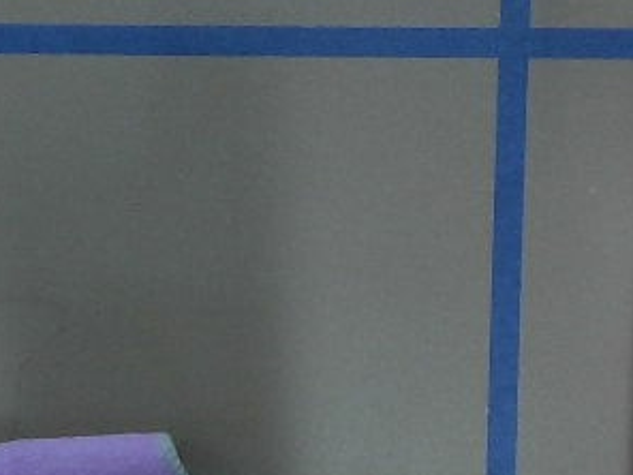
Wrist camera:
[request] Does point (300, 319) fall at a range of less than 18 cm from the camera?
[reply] Nope.
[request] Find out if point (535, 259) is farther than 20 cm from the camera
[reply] Yep.
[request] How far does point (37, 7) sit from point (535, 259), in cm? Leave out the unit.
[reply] 19.0
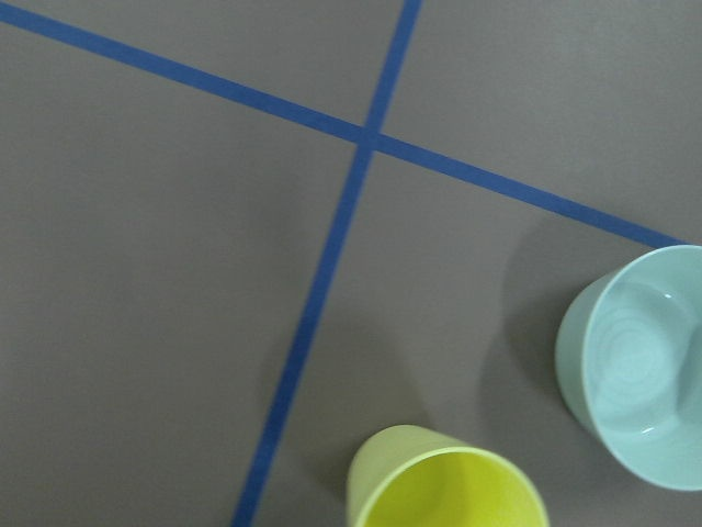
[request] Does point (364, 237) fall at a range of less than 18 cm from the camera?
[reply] Nope.
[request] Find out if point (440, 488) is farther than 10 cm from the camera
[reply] Yep.
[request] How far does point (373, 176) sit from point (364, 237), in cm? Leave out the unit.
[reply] 3.4
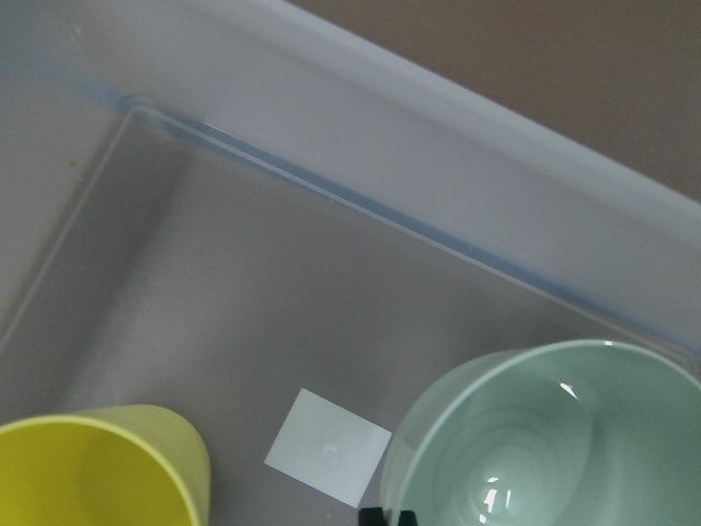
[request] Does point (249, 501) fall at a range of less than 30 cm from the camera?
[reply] Yep.
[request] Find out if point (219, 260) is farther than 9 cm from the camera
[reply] Yep.
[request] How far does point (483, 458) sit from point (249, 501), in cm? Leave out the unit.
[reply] 10.0
